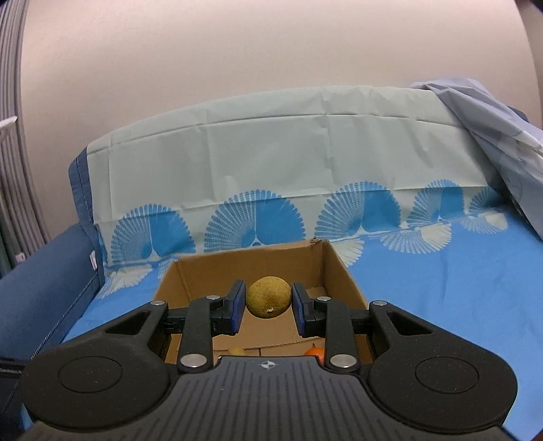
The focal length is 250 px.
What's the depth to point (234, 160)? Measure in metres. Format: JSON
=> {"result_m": 0.642}
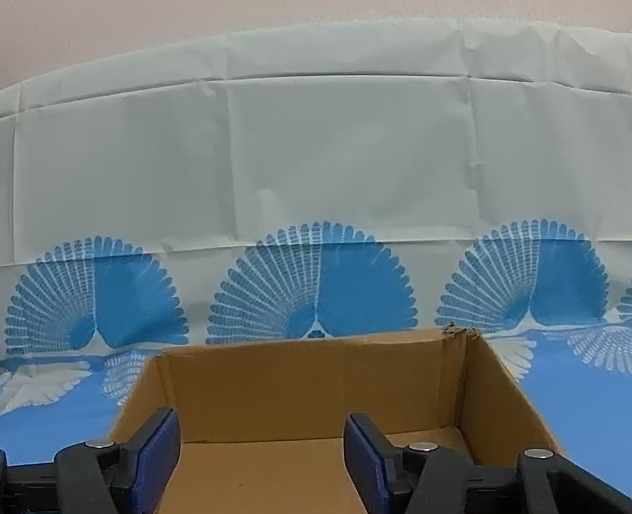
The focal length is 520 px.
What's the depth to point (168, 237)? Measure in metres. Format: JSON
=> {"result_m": 0.653}
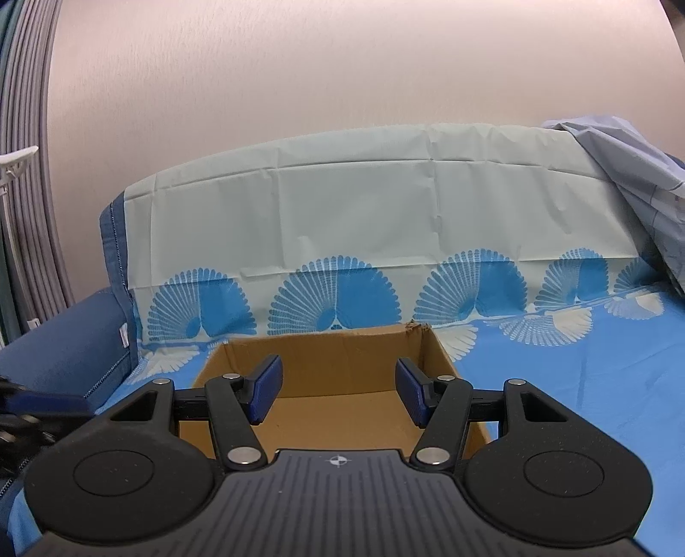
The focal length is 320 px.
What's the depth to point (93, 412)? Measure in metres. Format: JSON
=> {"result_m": 0.446}
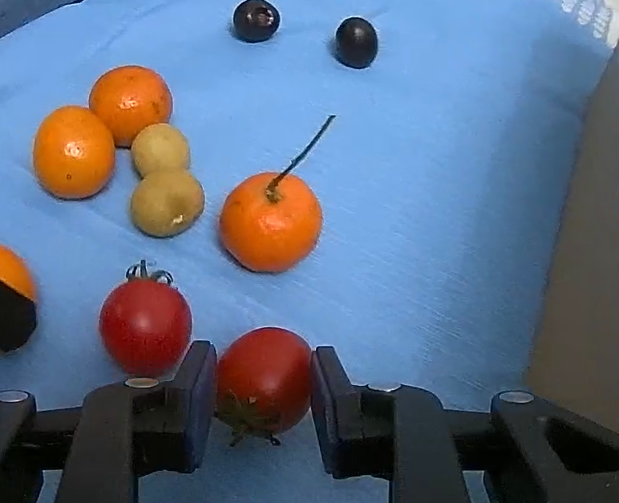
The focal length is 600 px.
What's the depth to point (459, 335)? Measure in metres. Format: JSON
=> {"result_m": 0.230}
